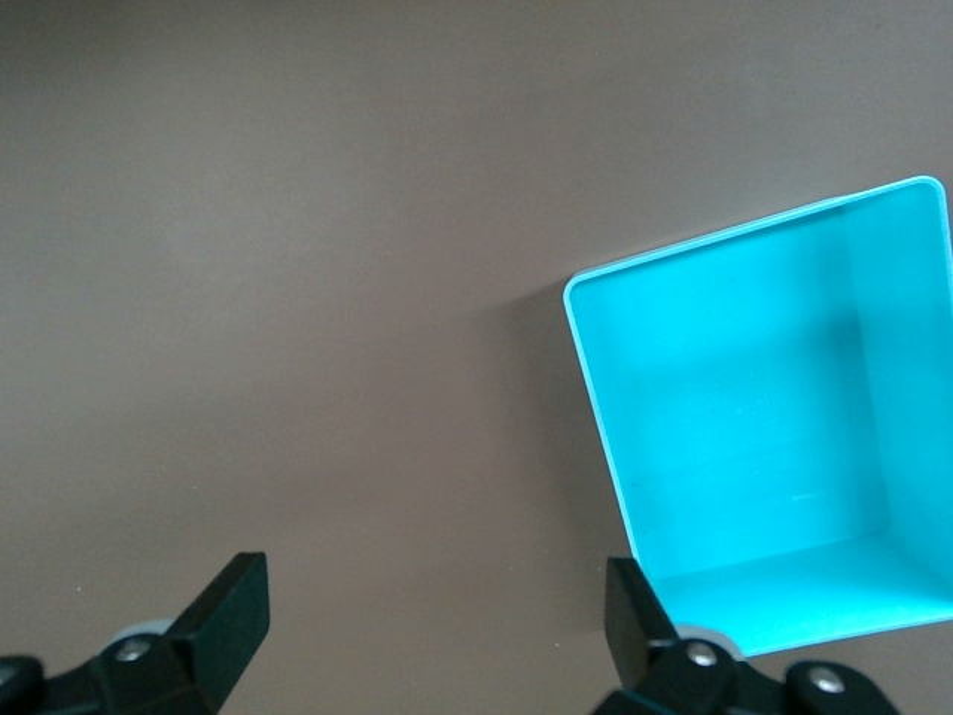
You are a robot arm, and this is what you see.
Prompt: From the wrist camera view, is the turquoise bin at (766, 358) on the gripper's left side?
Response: No

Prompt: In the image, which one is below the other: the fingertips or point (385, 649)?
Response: Point (385, 649)

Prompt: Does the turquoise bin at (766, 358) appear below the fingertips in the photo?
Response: No

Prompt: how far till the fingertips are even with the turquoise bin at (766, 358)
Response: 32.0 centimetres

